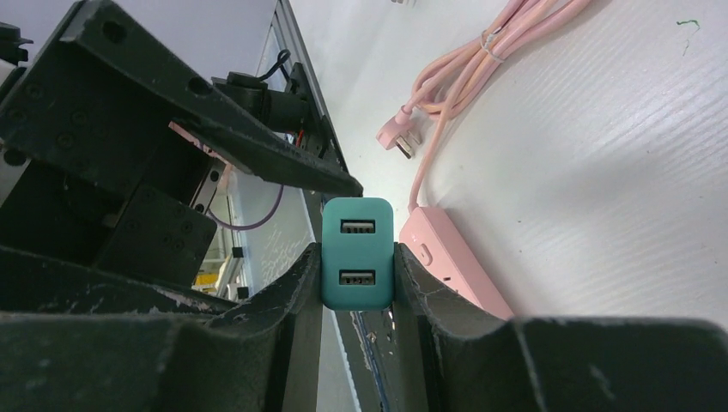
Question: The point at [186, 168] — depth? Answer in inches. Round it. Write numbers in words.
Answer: eight inches

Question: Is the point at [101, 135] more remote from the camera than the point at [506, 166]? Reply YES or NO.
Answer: NO

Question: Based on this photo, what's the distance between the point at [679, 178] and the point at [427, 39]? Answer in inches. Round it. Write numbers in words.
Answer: nine inches

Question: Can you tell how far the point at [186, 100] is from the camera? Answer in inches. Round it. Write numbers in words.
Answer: six inches

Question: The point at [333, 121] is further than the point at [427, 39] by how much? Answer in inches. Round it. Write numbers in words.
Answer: six inches

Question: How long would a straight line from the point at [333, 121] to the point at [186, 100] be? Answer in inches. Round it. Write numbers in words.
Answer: fifteen inches

